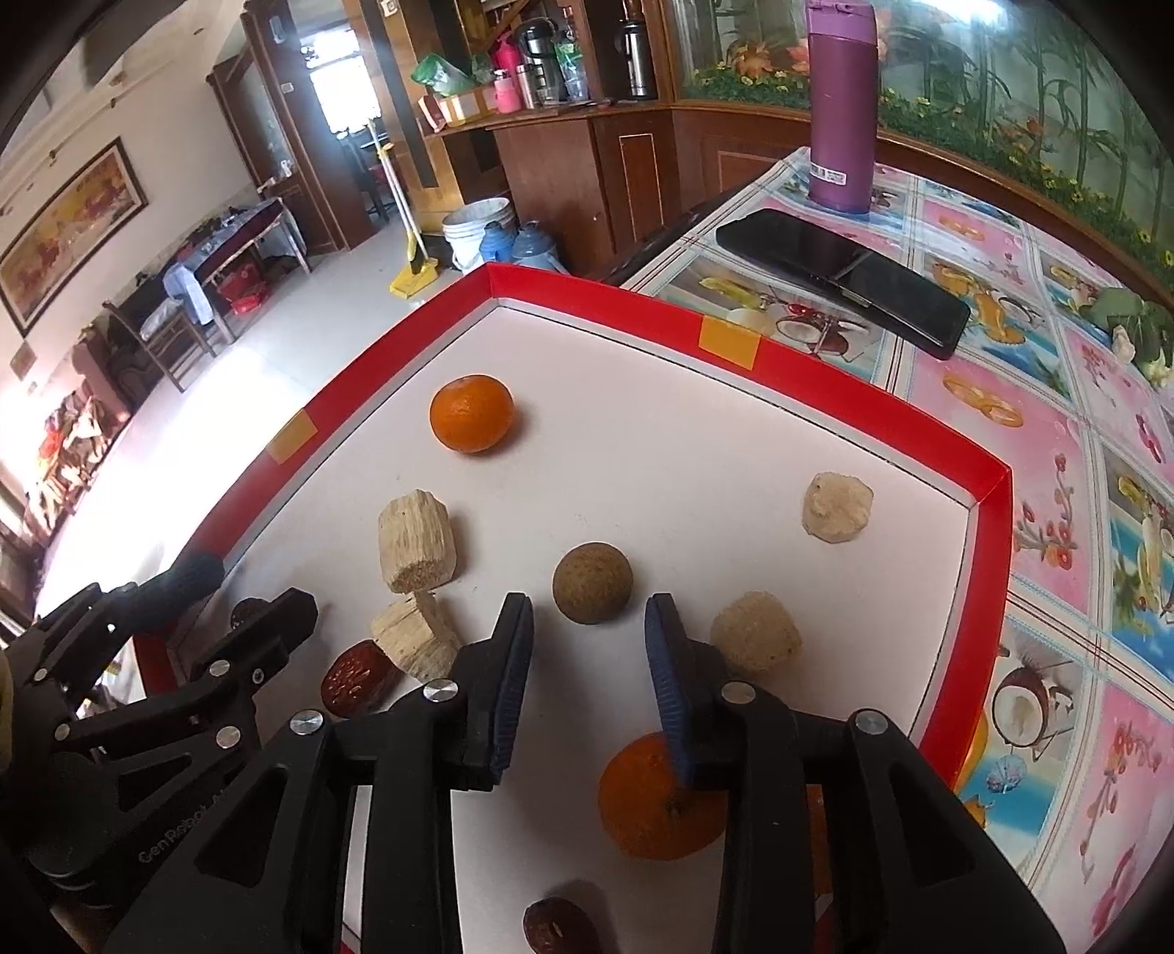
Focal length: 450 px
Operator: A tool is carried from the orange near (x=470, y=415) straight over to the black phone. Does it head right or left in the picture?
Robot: Right.
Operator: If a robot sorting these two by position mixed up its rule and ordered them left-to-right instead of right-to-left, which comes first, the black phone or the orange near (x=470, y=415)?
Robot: The orange.
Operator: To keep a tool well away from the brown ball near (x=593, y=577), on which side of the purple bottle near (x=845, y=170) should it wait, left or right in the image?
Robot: Right.
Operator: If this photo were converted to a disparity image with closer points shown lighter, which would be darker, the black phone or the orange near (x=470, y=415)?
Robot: The black phone.
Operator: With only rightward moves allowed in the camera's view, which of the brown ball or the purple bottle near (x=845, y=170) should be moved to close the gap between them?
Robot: The brown ball.
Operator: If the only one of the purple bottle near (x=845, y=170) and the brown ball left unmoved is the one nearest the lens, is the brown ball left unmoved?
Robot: Yes.
